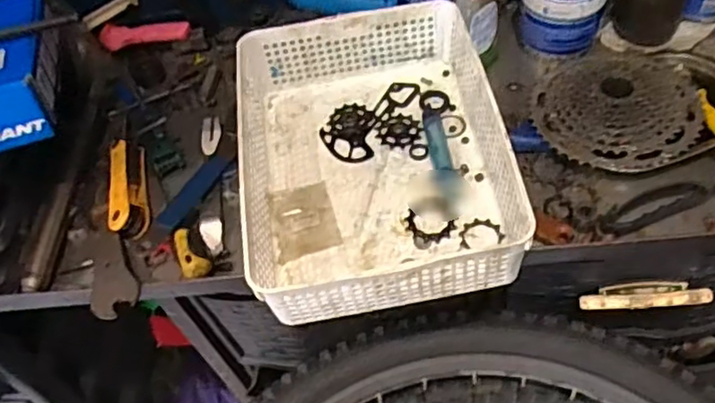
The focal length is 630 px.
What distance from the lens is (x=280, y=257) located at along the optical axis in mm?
626

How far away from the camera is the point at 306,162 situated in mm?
692

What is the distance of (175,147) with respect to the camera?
77.6 centimetres

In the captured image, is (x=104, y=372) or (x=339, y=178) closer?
(x=339, y=178)

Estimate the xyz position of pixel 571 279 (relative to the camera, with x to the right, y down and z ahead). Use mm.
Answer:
(238, 87, 690)

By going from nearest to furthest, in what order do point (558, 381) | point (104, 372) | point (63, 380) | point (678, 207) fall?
point (678, 207) → point (558, 381) → point (63, 380) → point (104, 372)

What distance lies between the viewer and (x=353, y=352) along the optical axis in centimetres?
71.2

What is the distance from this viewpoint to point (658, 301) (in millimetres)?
674

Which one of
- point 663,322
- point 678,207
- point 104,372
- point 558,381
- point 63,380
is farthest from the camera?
point 104,372

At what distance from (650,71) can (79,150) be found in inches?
25.64

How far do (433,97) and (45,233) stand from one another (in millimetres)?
448

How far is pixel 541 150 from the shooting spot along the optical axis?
2.188 feet

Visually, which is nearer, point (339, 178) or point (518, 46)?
point (339, 178)

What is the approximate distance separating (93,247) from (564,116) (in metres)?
0.526

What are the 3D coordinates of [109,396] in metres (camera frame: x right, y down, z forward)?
(-0.431, 0.340, 1.121)

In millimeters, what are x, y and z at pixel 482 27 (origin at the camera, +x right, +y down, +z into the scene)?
(145, -202, 734)

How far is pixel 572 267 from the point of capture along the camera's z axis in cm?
67.4

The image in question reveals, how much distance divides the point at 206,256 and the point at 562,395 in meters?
0.411

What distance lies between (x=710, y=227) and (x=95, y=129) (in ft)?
2.282

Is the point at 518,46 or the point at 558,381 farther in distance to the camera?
the point at 518,46

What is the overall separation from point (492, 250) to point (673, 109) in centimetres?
28.9

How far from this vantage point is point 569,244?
0.606 meters

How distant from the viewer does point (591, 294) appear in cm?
70.1
